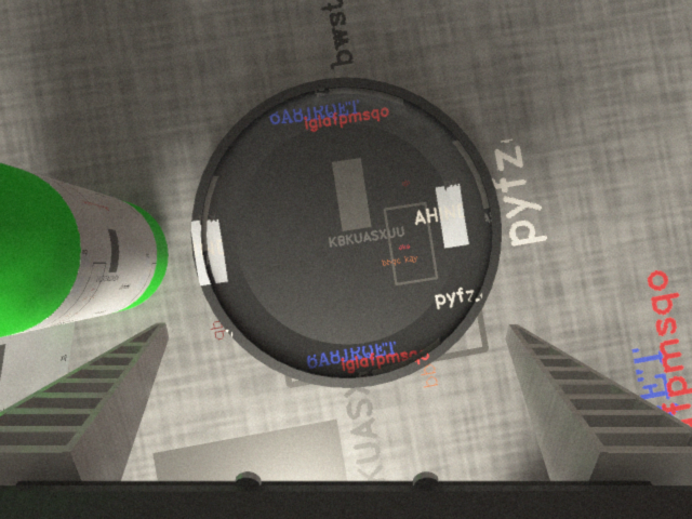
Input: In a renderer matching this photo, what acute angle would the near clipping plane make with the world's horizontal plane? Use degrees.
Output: 2 deg
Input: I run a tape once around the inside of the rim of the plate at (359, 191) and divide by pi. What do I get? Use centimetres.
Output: 12.5 cm
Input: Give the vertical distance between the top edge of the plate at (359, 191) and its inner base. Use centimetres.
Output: 0.9 cm
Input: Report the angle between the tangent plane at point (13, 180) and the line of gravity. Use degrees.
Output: 24 deg
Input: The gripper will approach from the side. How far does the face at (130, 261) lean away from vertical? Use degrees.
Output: 0 deg
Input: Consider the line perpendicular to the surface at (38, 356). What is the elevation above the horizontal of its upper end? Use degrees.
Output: 0 deg
